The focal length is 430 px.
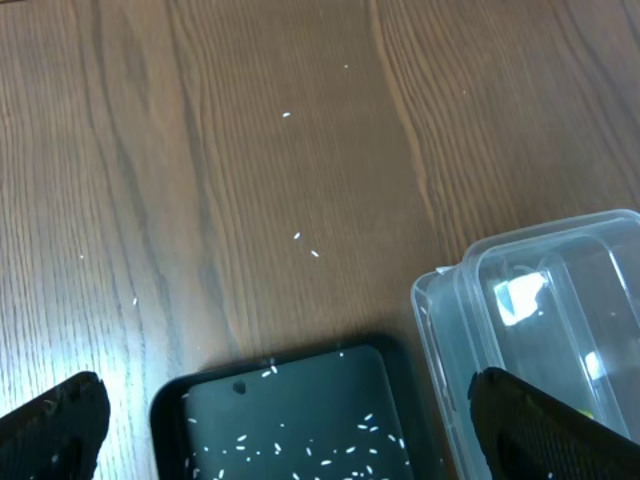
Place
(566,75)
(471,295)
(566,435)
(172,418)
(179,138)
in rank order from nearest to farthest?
(566,435), (471,295), (172,418), (179,138), (566,75)

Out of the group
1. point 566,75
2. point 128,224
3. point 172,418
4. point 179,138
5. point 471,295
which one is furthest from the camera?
point 566,75

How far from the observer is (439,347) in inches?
13.86

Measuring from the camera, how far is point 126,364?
0.32 metres

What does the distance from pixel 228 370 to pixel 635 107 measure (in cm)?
45.3

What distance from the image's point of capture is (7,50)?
36.0 centimetres

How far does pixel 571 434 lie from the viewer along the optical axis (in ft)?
0.22

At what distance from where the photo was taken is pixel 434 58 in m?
0.42

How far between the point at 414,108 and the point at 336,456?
0.995ft

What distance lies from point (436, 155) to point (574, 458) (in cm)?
35.3

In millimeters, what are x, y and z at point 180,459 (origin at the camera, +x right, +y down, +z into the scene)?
(-102, 161, 308)

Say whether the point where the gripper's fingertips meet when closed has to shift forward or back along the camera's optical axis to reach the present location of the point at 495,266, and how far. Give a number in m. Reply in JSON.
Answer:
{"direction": "forward", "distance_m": 0.189}

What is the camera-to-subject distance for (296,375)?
0.34m

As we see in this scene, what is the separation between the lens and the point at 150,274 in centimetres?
33.6

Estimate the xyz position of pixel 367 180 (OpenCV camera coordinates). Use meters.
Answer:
(0.040, -0.051, 0.382)

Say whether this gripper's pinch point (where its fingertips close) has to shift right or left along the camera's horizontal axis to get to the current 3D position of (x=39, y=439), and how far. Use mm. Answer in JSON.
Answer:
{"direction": "left", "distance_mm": 40}

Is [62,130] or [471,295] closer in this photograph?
[471,295]

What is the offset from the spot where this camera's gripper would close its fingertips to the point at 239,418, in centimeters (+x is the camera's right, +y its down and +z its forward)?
(-5.3, 10.1, 22.7)

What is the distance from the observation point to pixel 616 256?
1.027 feet

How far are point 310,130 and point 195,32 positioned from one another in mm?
141

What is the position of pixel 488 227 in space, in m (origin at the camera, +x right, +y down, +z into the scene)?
(0.146, -0.011, 0.389)

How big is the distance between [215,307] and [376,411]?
0.490 feet

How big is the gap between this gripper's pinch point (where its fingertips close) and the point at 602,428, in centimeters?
5.8

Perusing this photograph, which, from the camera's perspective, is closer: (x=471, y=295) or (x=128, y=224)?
(x=471, y=295)

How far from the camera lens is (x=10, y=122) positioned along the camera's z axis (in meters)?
0.35

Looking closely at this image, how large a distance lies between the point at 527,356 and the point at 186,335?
27.4 cm

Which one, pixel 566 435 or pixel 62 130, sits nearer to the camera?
pixel 566 435
